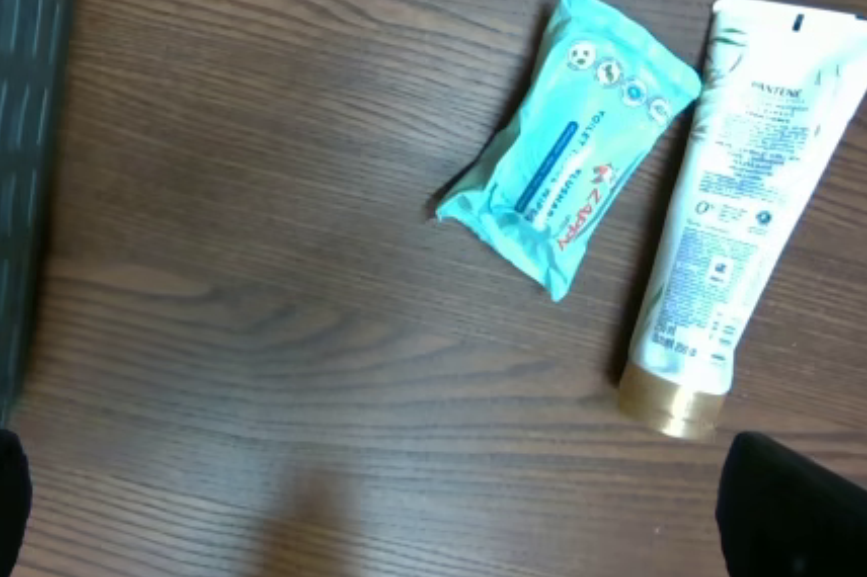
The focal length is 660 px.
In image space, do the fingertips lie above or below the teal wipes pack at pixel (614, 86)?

Below.

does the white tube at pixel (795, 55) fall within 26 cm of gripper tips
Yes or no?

No.

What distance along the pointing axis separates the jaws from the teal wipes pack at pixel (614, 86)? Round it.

Roughly 23 cm.

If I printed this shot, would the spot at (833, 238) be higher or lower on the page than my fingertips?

Higher.

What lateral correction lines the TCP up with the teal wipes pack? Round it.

12 cm to the right.

